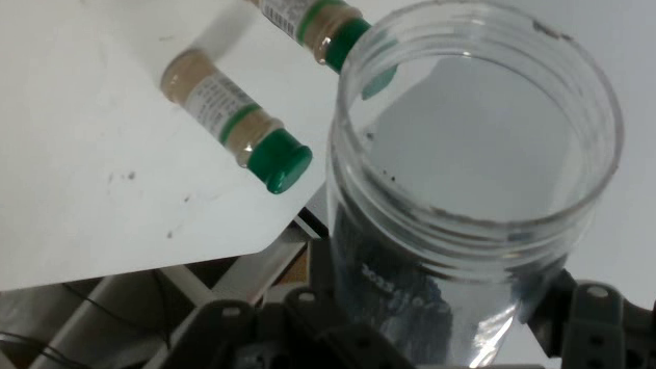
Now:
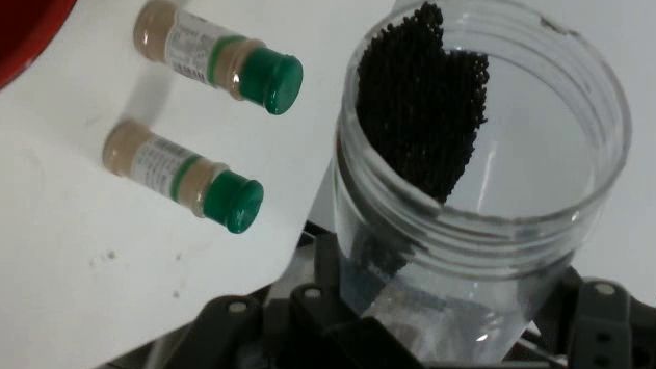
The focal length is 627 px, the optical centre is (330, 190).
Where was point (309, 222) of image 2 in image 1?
[305, 209]
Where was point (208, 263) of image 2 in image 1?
[209, 214]
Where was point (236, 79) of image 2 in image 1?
[326, 42]
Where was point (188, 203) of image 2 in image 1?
[235, 149]
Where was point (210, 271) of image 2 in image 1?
[207, 223]
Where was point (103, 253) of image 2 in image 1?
[124, 171]
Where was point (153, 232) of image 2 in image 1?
[175, 167]
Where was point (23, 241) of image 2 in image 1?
[61, 135]
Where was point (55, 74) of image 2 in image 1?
out of view
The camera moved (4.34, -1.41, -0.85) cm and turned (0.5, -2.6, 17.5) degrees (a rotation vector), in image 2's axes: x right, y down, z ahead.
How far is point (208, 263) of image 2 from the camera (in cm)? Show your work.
In image 1: (209, 214)
Lens distortion: small
Corrected for the turn = (209, 214) rotated by (-0.5, 2.6, -17.5) degrees = (251, 250)
Disparity in x = 251 − 208 = 43 px
Pixels from centre = 251 − 330 = -79 px
Depth = (focal length × move right − pixels from centre × move ahead) ÷ disparity = (627 × 4.34 − (-79) × (-0.85)) ÷ 43 = (2721.18 − 67.15) ÷ 43 = 2654.03 ÷ 43 = 61.7 cm
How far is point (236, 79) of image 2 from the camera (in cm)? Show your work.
In image 1: (326, 42)
Lens distortion: small
Corrected for the turn = (326, 42) rotated by (-0.5, 2.6, -17.5) degrees = (311, 52)
Disparity in x = 311 − 236 = 75 px
Pixels from centre = 311 − 330 = -19 px
Depth = (focal length × move right − pixels from centre × move ahead) ÷ disparity = (627 × 4.34 − (-19) × (-0.85)) ÷ 75 = (2721.18 − 16.15) ÷ 75 = 2705.03 ÷ 75 = 36.1 cm
